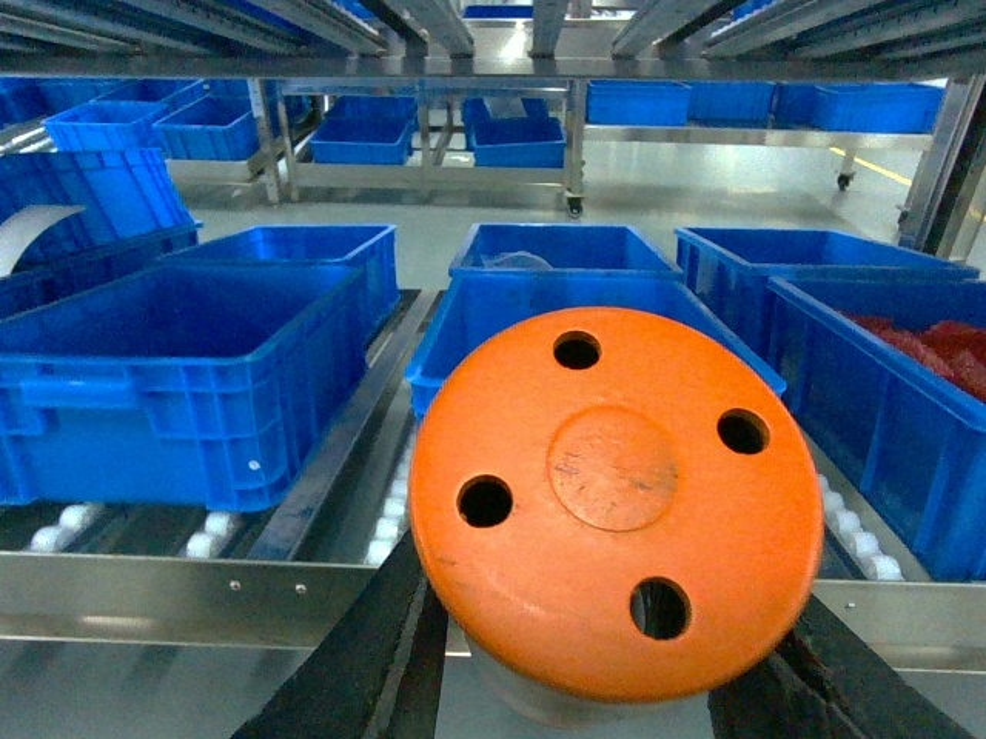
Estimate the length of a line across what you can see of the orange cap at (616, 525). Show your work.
Real size ~ 4.2 cm
Opposite edges: (616, 308), (616, 701)
Size in pixels = 701 - 308 = 393 px
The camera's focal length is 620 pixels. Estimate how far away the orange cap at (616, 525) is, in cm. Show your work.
Distance = focal length * real size / size in pixels = 620 * 4.2 / 393 = 6.6 cm
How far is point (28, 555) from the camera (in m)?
0.509
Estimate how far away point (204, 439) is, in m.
0.564
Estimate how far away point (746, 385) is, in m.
0.069
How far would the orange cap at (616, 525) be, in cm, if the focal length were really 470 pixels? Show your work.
Distance = focal length * real size / size in pixels = 470 * 4.2 / 393 = 5.0 cm
